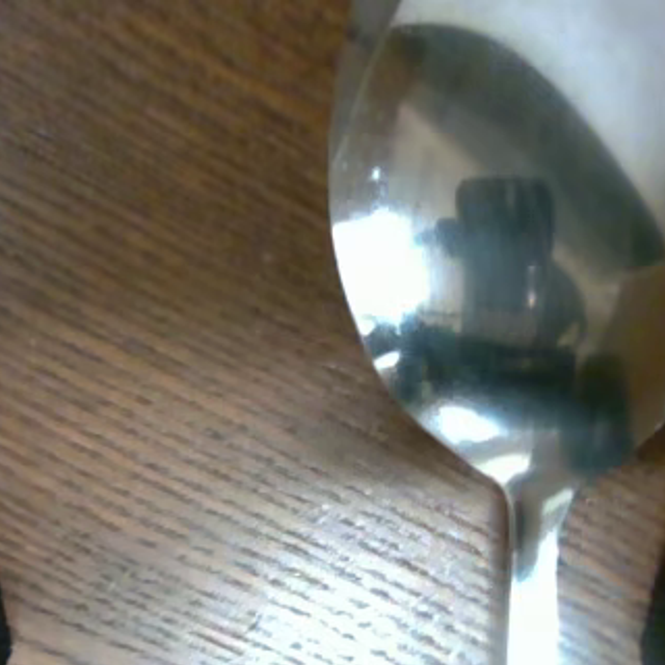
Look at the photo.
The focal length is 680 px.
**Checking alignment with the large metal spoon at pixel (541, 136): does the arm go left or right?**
right

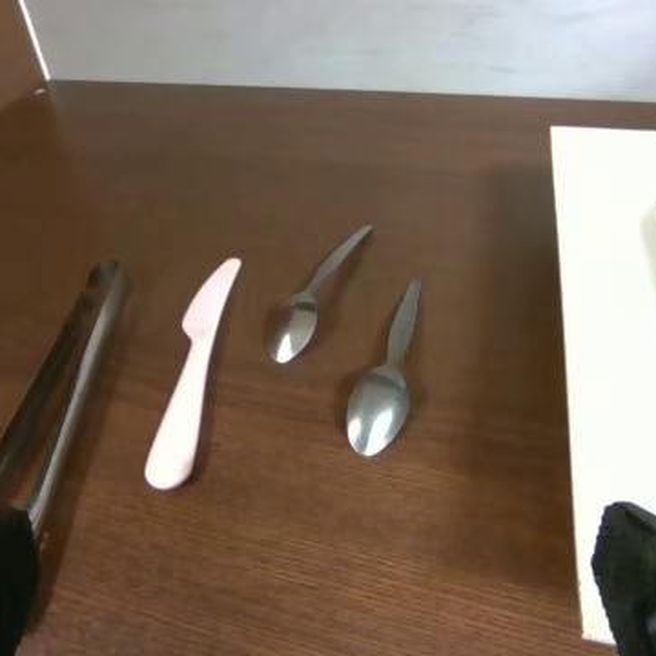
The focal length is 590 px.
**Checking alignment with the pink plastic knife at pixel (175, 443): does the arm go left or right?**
left

